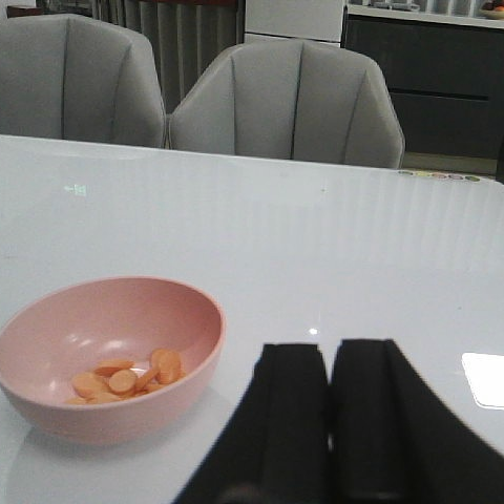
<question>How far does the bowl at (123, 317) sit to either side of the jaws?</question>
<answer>left 0.143 meters</answer>
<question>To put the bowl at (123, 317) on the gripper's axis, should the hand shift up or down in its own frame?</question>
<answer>down</answer>
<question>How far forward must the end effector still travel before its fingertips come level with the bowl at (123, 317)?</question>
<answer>approximately 0.229 meters</answer>
